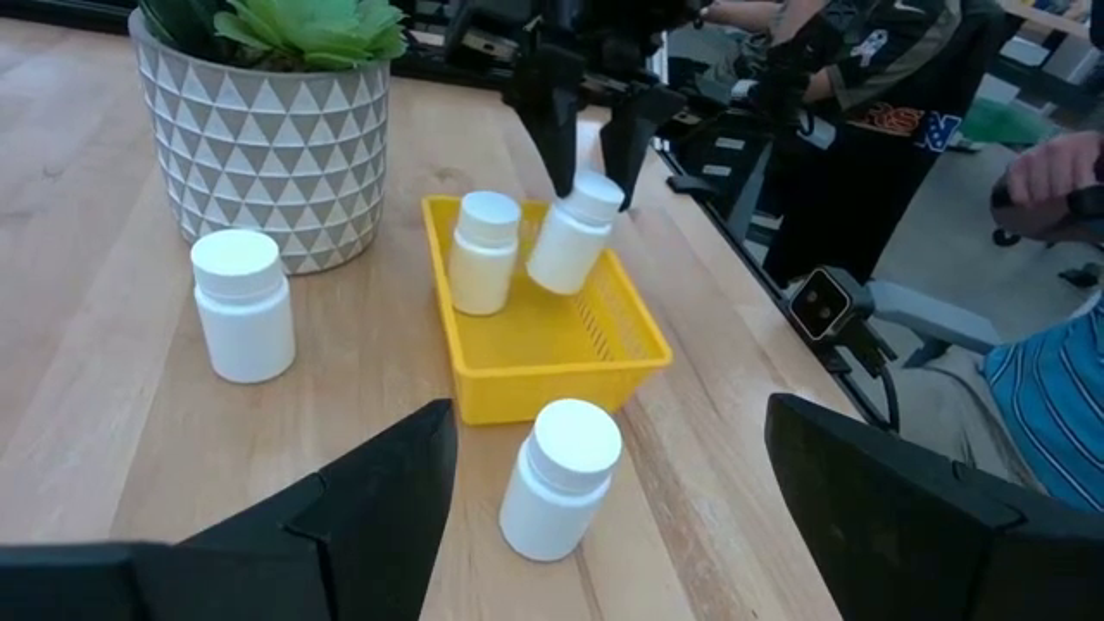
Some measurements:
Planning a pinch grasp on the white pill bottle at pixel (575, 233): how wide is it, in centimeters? 3.9cm
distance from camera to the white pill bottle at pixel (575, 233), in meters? 0.327m
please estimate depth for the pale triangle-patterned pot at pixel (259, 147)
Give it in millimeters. 292mm
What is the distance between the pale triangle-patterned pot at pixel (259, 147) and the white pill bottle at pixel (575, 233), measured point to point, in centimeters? 17.6cm
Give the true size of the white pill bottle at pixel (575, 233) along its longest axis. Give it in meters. 0.076m
